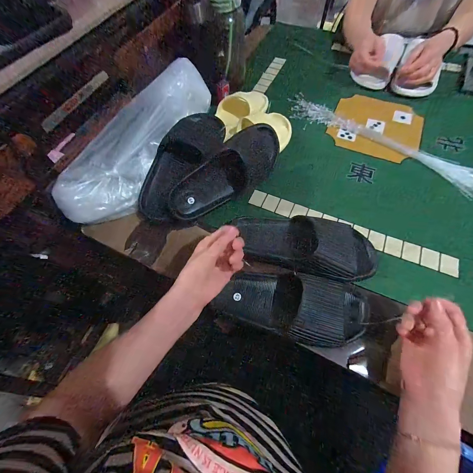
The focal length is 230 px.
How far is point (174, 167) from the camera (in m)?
0.458
